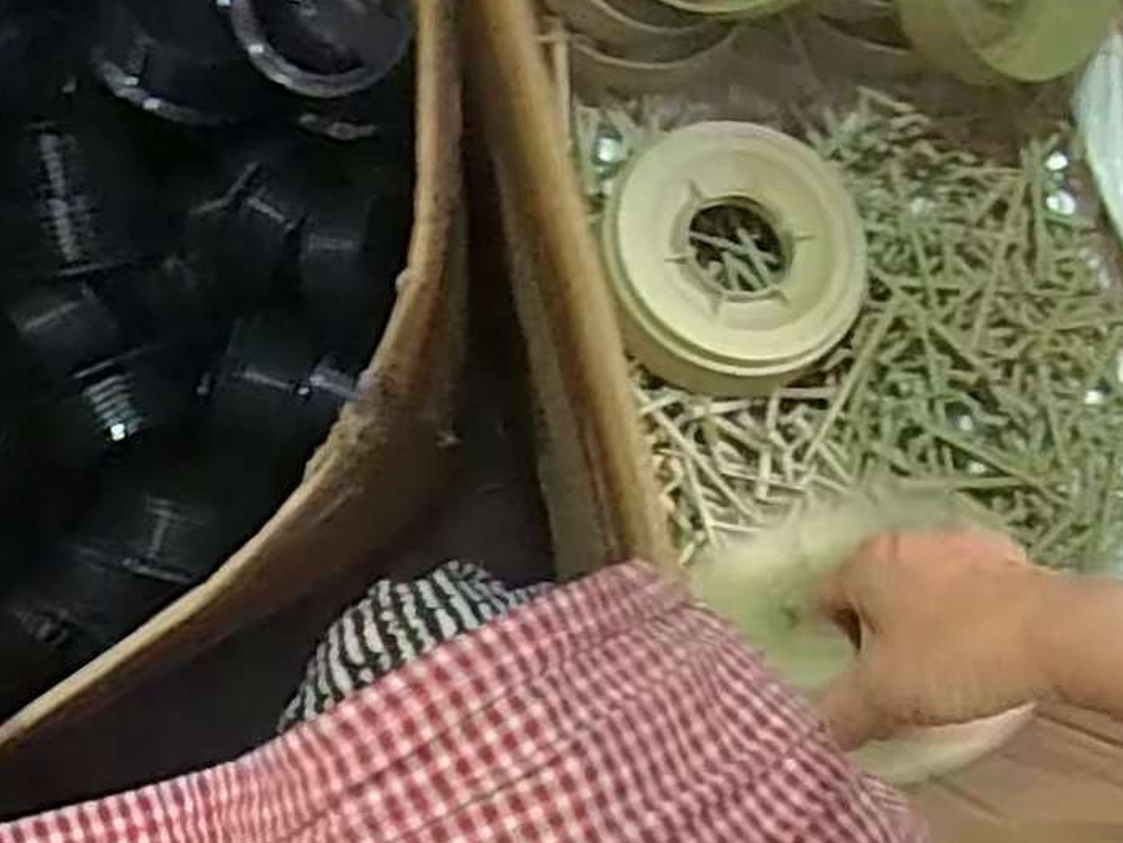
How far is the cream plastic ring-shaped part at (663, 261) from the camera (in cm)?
70.6
